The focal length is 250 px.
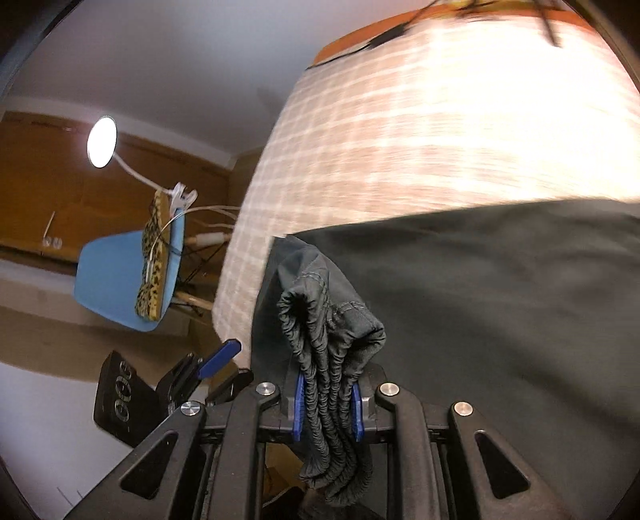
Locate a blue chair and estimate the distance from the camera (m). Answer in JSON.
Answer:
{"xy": [120, 280], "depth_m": 0.709}

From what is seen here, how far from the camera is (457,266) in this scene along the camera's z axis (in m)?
0.15

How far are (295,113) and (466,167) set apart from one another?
307mm

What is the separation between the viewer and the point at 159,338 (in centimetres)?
127.5

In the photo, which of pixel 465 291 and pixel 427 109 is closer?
pixel 465 291

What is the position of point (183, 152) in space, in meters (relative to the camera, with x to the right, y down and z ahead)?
(-0.829, -0.714, 1.135)

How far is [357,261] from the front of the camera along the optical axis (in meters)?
0.21

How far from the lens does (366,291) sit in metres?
0.20

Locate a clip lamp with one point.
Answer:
[102, 140]

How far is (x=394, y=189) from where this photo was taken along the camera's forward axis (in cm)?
19.1

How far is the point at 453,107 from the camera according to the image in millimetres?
154

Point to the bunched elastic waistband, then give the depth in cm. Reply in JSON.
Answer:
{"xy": [327, 340], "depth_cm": 8.8}

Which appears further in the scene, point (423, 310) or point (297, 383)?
point (423, 310)

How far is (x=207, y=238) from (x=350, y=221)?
717 millimetres

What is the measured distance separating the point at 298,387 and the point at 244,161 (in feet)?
4.63

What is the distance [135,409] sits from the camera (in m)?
0.16

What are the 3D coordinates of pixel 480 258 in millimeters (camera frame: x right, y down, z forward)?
(104, -10, 139)

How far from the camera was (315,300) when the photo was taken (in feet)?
0.28

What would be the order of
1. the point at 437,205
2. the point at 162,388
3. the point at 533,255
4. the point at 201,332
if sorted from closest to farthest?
the point at 533,255 → the point at 437,205 → the point at 162,388 → the point at 201,332

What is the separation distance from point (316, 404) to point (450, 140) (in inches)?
7.98
